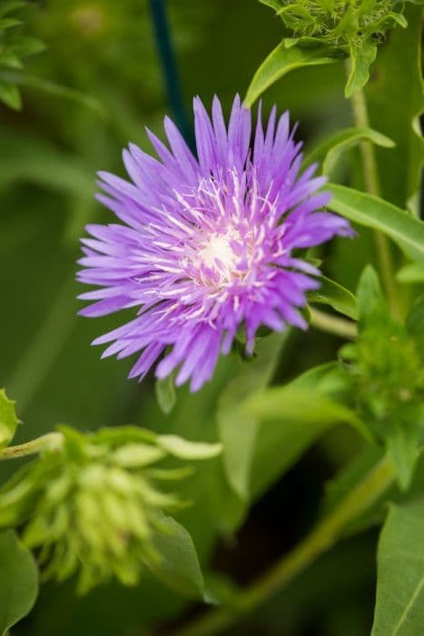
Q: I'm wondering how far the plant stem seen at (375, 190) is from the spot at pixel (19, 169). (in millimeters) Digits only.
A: 145
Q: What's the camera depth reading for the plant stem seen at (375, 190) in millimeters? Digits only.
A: 356
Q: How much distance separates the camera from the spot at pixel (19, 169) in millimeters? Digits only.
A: 449
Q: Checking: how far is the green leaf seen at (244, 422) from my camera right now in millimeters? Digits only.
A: 354
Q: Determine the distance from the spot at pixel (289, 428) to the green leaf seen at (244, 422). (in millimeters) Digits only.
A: 39
